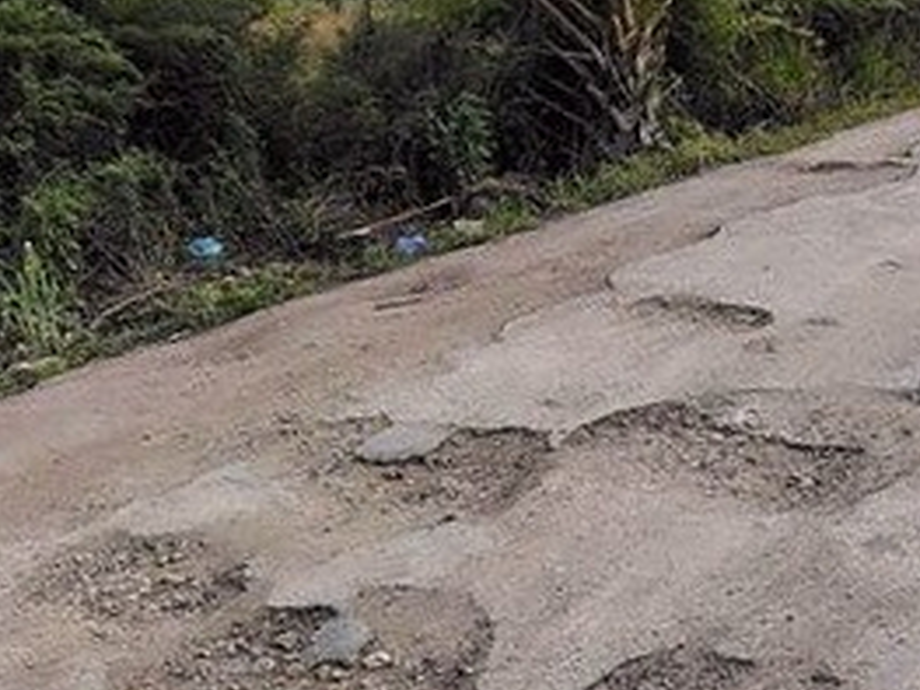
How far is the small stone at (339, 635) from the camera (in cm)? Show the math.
Endpoints: (311, 638), (371, 638)
True size ≈ 13.1 cm
Size in pixels = 371 - 311 = 60 px
Focal length ≈ 1260 px
Distance from the camera = focal length * true size / size in pixels = 1260 * 13.1 / 60 = 275.1 cm
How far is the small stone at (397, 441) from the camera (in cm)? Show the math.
Endpoints: (356, 447), (449, 439)
True size ≈ 28.1 cm
Size in pixels = sqrt((449 - 356)^2 + (447 - 439)^2) = 93 px
Distance from the camera = focal length * true size / size in pixels = 1260 * 28.1 / 93 = 380.7 cm
